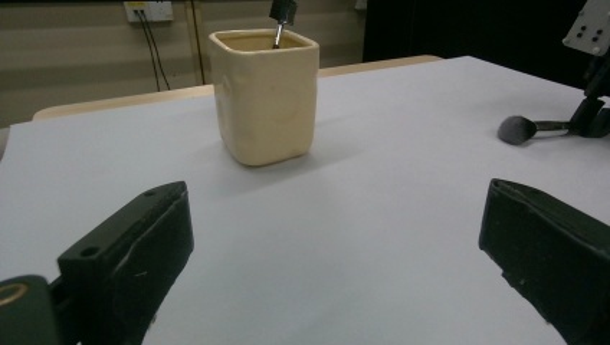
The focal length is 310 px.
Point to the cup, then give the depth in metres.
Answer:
(265,101), 0.261 metres

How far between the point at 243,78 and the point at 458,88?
0.412 m

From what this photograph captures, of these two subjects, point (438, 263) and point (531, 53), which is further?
point (531, 53)

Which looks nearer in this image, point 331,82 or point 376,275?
point 376,275

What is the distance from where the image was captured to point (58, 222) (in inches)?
9.27

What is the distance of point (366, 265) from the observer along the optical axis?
21.5cm

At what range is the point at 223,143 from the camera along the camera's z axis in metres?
0.340

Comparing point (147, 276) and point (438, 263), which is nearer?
point (147, 276)

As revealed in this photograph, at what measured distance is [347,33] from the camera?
1.827 metres

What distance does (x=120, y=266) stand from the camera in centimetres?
6.1

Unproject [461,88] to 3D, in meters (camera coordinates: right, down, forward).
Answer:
(0.259, -0.141, 0.517)

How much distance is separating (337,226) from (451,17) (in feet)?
4.391

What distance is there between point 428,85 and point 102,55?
4.155 ft

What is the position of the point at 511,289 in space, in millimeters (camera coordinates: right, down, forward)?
(135, 77, 203)

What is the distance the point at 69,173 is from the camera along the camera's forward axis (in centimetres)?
28.5

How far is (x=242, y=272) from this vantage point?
205 mm

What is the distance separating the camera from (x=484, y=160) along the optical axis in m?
0.334

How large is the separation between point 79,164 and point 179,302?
0.651ft
